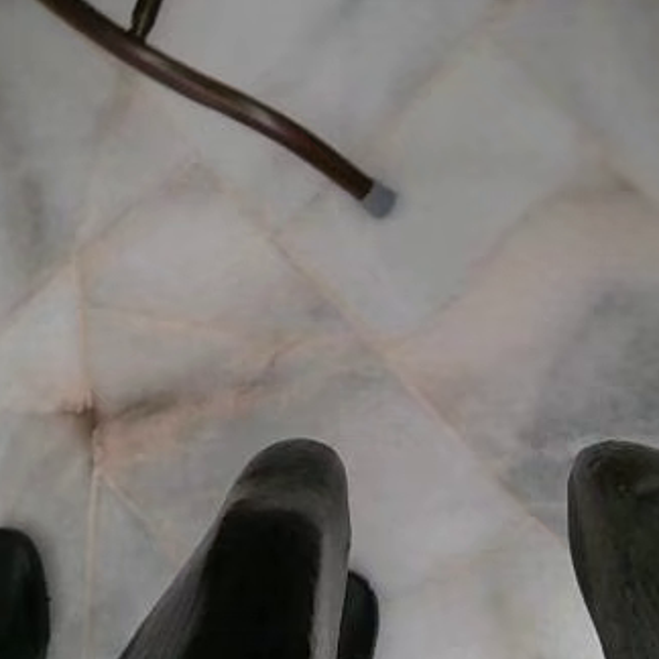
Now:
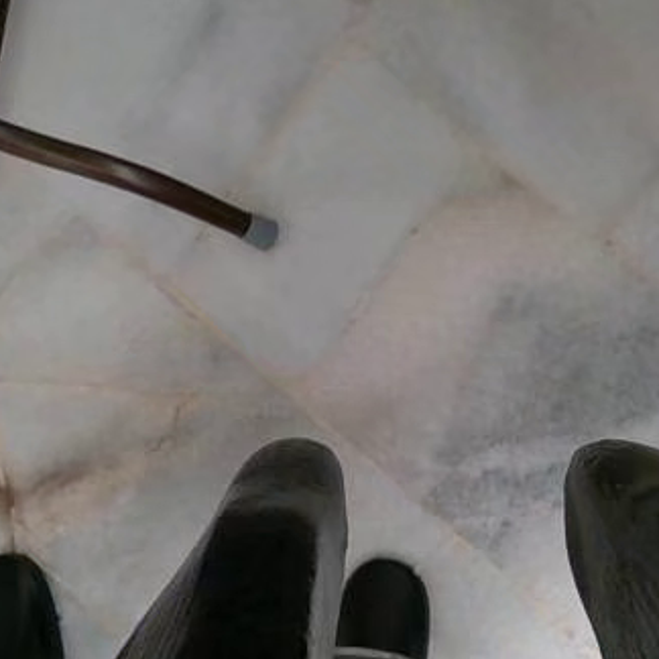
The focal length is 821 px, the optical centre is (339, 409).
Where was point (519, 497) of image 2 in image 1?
hidden
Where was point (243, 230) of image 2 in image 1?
[362, 194]
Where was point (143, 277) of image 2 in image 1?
[256, 227]
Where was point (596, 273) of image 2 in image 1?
out of view
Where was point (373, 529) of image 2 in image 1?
[449, 500]
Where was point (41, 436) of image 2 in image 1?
[134, 365]
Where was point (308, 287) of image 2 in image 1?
[415, 259]
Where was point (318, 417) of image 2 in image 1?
[408, 383]
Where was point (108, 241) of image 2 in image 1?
[227, 188]
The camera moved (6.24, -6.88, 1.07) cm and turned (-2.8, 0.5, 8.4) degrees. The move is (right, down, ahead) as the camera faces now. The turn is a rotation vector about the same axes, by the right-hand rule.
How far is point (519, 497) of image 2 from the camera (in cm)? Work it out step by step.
In image 1: hidden, so can't triangulate
Estimated depth ≈ 64.4 cm
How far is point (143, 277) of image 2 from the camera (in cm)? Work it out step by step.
In image 1: (256, 227)
Lens distortion: small
Corrected for the turn = (256, 227) rotated by (2.8, -0.5, -8.4) degrees = (219, 199)
Parallax in y = 199 - 277 = -78 px
Pixels from centre = 199 - 409 = -210 px
Depth = (focal length · move down - pixels from centre · move ahead) / parallax = (821 · (-6.88) - (-210) · 1.07) / (-78) = (-5648.48 - (-224.7)) / (-78) = -5423.78 / (-78) = 69.5 cm
